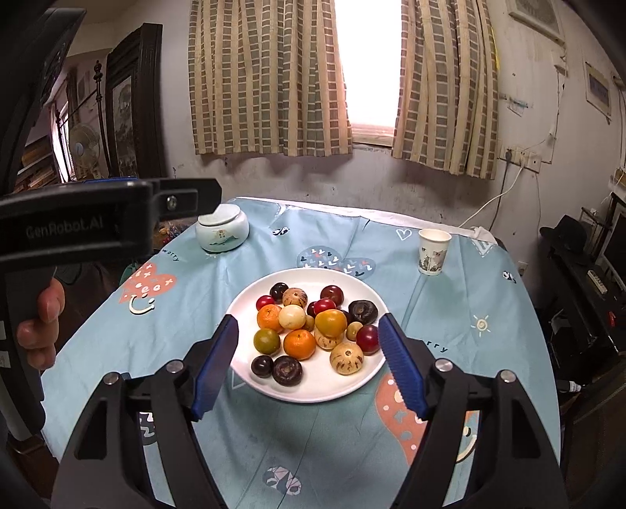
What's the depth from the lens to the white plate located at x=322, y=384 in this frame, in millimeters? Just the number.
289
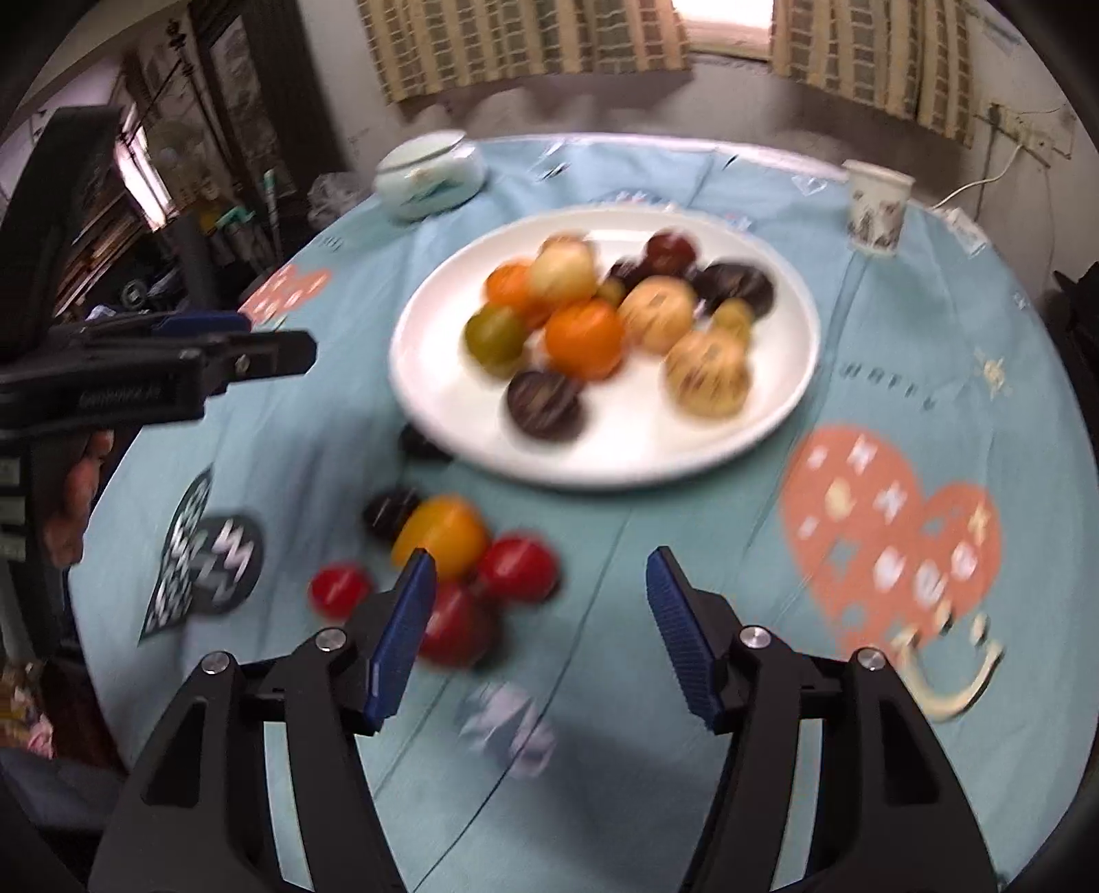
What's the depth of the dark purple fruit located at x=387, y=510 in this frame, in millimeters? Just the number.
188
